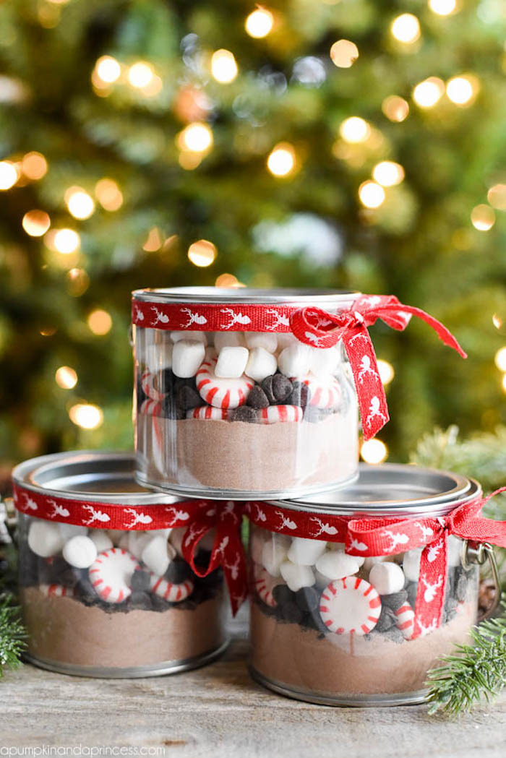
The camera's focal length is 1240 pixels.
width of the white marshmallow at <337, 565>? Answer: 1.1 cm
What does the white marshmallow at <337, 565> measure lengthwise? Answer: 1.7 cm end to end.
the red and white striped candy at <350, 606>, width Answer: Something like 2.4 cm.
